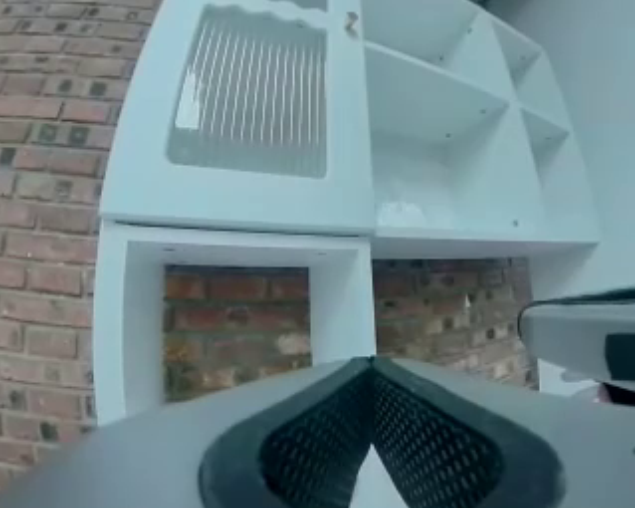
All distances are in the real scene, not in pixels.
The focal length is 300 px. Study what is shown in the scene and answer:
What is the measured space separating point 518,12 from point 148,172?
5.557ft

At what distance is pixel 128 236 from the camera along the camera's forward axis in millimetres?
279

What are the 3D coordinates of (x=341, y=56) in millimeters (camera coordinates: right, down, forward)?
(28, -279, 371)

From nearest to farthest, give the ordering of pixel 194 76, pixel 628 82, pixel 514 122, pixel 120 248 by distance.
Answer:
pixel 120 248 → pixel 194 76 → pixel 514 122 → pixel 628 82

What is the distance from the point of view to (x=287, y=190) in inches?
12.80

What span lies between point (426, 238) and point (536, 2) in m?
1.468

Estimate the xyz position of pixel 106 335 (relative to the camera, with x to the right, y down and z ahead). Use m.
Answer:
(-0.200, 0.081, 0.262)

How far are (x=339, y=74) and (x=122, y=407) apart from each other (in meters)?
0.461

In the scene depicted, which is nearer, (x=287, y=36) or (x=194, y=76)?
(x=194, y=76)

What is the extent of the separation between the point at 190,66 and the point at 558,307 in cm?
41.1

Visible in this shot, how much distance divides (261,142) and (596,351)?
1.120 ft

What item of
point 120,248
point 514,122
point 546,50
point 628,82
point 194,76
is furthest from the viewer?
point 546,50

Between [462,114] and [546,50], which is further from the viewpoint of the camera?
[546,50]

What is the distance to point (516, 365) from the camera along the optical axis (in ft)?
2.654

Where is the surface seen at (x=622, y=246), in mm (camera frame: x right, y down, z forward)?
(1000, 7, 702)

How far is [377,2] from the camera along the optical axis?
580mm

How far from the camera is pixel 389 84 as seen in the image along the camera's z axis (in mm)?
501

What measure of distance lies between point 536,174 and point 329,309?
494mm

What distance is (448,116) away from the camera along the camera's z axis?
23.32 inches

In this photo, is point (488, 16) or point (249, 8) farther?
point (488, 16)

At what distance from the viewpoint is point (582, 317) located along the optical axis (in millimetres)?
89

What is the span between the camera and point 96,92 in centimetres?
53.9

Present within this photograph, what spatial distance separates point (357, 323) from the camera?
36.0 centimetres
